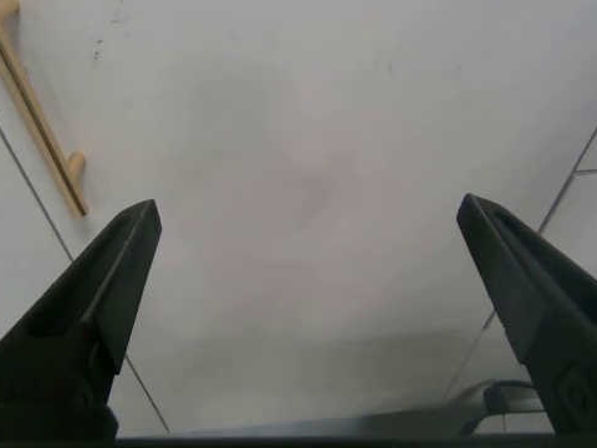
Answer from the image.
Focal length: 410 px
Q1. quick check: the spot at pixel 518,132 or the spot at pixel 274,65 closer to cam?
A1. The spot at pixel 274,65.

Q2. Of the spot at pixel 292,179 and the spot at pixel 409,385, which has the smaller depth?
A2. The spot at pixel 292,179.

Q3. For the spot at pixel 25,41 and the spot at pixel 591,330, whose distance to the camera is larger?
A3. The spot at pixel 25,41.

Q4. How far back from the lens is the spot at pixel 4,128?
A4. 21.9 cm.

